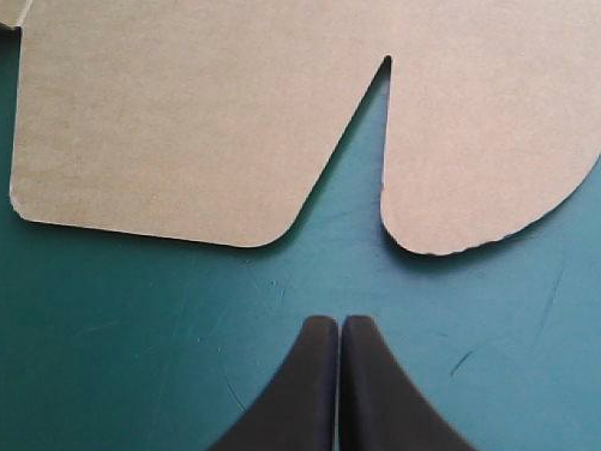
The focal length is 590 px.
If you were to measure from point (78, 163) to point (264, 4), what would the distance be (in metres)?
0.108

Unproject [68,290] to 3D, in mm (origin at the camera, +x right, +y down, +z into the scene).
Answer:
(-92, 26, 244)

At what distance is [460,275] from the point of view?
0.209 m

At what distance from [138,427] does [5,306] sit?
75 mm

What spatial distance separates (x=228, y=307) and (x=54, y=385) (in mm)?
70

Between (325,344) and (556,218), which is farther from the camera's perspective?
(556,218)

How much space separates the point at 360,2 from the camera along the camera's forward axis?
257 mm

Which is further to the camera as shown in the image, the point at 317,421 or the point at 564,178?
the point at 564,178

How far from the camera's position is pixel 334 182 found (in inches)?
9.44

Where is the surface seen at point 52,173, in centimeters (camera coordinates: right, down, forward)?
(-10.6, -2.2, 26.0)

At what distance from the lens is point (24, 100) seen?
0.901 feet

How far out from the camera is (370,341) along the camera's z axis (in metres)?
0.105

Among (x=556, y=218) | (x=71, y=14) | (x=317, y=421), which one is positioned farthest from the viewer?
(x=71, y=14)

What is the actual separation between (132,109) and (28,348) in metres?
0.106

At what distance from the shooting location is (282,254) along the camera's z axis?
23.4 centimetres

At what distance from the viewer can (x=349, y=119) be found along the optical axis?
0.795 feet

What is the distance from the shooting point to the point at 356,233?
0.759ft

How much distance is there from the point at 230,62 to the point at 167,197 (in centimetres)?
6.7

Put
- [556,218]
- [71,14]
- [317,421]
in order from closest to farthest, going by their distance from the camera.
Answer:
[317,421] < [556,218] < [71,14]

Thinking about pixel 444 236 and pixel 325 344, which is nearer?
pixel 325 344

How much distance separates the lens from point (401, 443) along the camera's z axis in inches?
2.98

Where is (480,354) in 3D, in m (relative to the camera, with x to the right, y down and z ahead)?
(0.060, 0.043, 0.198)

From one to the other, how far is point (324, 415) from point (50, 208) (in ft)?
0.671
